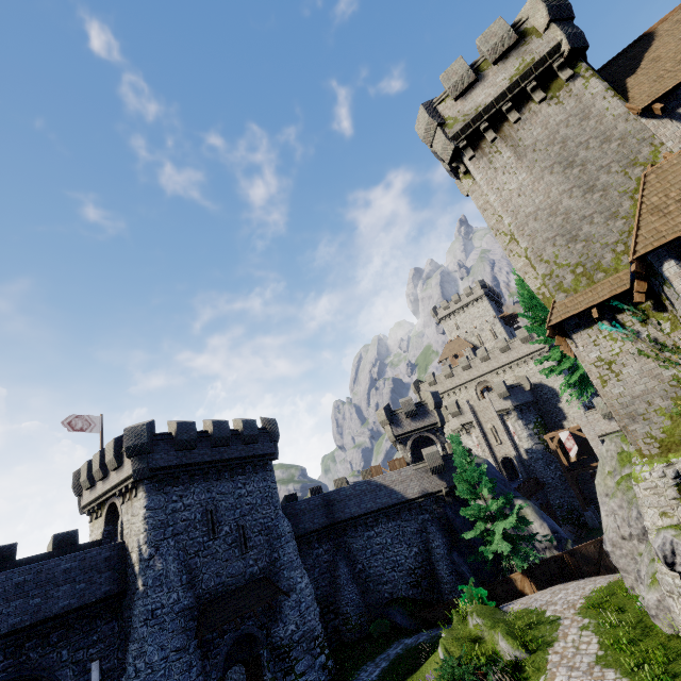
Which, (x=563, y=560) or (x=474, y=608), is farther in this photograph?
(x=563, y=560)

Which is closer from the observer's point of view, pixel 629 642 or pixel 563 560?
pixel 629 642

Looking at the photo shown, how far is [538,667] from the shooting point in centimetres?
1220

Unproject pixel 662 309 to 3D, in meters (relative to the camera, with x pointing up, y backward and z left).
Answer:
(1.13, -12.22, -11.55)

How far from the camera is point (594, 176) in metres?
14.2

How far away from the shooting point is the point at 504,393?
143 feet

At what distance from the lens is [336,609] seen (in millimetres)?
27297

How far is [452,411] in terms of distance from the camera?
47.5 m

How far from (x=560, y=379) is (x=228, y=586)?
4354cm

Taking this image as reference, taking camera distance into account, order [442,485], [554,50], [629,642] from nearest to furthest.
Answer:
[629,642], [554,50], [442,485]

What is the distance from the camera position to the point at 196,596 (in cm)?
1962

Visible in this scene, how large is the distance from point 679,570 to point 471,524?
20.6 metres

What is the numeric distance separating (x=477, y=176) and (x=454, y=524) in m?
26.0

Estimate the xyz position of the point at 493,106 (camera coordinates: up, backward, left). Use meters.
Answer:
(11.65, -16.98, -7.62)

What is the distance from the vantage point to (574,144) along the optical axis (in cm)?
1486

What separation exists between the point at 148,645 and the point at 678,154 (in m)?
30.4

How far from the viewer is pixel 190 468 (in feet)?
73.5

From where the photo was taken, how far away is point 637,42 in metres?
16.3

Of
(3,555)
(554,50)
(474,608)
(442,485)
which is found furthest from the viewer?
(442,485)

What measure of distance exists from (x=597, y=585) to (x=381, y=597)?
16911 millimetres

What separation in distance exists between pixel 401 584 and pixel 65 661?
72.4 ft

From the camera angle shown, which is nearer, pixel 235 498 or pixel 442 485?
pixel 235 498

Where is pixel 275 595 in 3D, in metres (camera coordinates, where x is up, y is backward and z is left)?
(-16.43, -21.95, 4.22)
